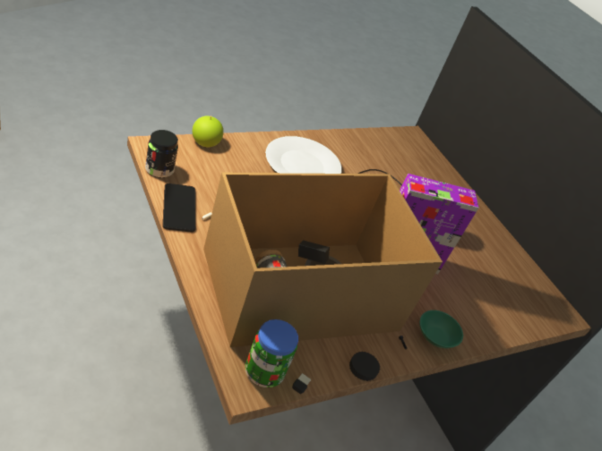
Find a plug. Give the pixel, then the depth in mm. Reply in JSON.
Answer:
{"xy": [301, 384], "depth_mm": 1171}

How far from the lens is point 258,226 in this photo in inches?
53.72

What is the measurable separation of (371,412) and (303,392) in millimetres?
941

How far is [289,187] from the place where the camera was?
1.307 metres

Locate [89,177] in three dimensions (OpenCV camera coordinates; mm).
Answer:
(-844, -191, 2472)

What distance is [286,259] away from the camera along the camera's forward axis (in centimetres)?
141.3

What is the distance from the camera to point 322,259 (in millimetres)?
1346

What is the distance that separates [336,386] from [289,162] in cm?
68.2

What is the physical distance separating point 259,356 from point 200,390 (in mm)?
891

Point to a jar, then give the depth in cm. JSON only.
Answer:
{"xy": [161, 153], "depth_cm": 144.9}

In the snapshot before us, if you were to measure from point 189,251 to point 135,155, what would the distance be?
13.43 inches

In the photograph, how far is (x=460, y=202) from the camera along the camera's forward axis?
54.09 inches

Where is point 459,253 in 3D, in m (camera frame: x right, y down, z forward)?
(0.398, 0.071, 1.600)

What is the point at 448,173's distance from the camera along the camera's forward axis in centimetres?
186.1

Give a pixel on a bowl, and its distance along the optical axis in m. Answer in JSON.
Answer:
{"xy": [441, 329], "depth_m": 1.385}

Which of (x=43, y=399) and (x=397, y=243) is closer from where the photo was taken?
(x=397, y=243)

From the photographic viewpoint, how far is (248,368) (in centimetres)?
115.2

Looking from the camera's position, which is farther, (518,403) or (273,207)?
(518,403)

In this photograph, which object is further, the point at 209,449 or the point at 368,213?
the point at 209,449

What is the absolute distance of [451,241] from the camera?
1.448 metres
